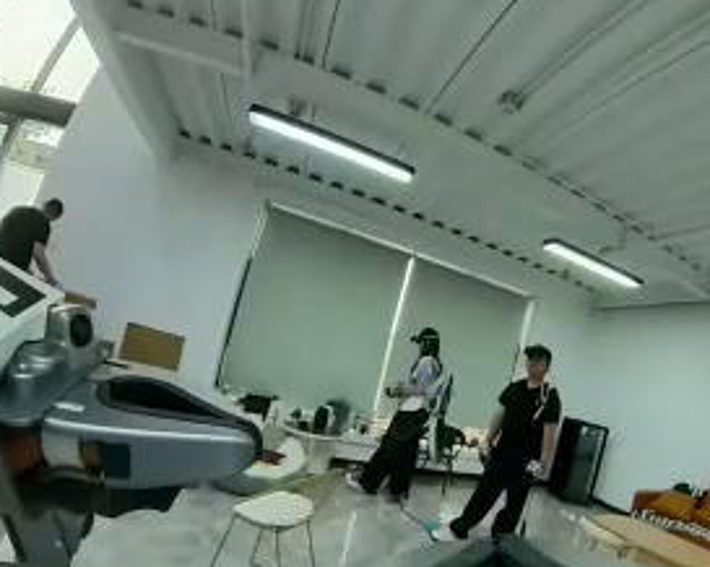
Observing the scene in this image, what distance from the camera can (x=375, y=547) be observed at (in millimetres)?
2330

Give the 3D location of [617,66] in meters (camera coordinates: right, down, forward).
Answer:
(1.161, -1.126, 1.535)

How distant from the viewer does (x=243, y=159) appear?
14.205ft

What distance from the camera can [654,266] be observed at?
9.369 ft

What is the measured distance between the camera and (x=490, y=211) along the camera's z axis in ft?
12.13

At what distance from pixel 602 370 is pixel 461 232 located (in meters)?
2.57

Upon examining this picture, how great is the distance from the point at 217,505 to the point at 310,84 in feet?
9.29

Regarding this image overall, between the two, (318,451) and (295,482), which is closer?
(295,482)

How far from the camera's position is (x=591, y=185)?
2545 mm

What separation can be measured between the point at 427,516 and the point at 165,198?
13.232 feet

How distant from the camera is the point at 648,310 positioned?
3825mm

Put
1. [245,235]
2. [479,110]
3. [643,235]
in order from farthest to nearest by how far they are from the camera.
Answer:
[245,235] > [643,235] > [479,110]

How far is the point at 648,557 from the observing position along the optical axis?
1.49m

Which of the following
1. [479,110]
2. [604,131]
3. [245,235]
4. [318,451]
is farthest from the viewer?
[245,235]

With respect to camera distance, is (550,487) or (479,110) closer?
(479,110)

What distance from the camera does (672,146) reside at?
178.0 cm

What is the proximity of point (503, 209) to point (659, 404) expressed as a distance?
109.17 inches

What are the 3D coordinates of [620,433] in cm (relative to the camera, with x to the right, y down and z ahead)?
(300.8, 173.2, 362.1)

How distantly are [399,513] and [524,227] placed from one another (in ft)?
9.74

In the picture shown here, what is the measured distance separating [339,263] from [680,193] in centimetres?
347.1

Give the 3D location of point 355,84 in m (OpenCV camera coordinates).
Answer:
(-0.055, -1.274, 2.541)

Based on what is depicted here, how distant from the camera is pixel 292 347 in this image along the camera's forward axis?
14.569ft

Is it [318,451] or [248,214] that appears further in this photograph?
[248,214]
